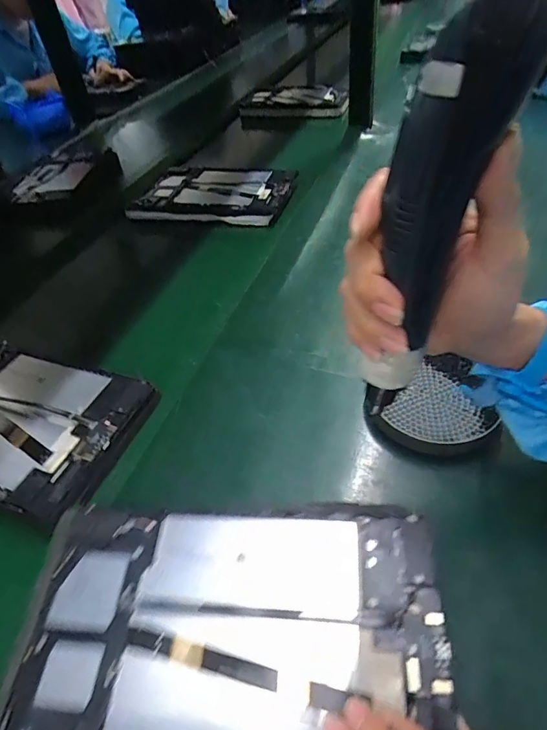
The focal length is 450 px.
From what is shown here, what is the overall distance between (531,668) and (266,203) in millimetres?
601

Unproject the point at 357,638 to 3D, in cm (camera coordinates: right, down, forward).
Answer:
(4.7, 15.3, 25.0)

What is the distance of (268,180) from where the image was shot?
70.4 cm

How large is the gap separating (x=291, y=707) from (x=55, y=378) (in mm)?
354

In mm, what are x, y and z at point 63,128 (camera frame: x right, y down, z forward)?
(-511, -575, 1086)

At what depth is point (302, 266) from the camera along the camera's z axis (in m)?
0.569

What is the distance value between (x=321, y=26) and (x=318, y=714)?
6.479 ft

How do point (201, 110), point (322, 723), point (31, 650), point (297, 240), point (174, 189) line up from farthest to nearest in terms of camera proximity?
1. point (201, 110)
2. point (174, 189)
3. point (297, 240)
4. point (31, 650)
5. point (322, 723)

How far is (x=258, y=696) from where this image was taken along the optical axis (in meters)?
0.237

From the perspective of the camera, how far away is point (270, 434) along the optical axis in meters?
0.399

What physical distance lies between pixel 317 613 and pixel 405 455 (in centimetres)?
15.9

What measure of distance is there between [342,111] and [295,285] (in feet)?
1.826

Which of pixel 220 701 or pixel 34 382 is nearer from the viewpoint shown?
pixel 220 701

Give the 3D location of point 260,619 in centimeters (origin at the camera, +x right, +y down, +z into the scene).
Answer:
(-0.8, 15.0, 26.3)

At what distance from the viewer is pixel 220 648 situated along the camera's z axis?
10.08 inches

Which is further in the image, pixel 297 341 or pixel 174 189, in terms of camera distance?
pixel 174 189

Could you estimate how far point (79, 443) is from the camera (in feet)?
1.263

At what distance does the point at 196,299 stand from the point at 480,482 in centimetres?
40.7

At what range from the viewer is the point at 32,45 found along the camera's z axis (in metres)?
1.174

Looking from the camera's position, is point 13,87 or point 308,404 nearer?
point 308,404

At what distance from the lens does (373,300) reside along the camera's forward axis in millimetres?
223

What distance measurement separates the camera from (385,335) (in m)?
0.230

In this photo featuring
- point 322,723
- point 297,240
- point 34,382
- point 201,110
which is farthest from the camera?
point 201,110
